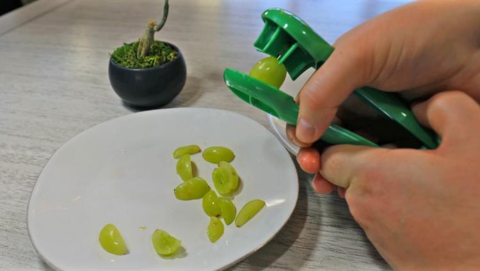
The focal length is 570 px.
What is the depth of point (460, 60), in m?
0.387
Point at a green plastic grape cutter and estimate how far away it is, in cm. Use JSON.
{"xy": [300, 60], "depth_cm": 39.8}
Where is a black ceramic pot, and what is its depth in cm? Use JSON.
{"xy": [149, 82], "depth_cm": 53.3}
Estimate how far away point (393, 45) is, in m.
0.370
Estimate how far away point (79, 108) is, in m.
0.577
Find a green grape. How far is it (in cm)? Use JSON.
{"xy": [269, 71], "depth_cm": 39.1}
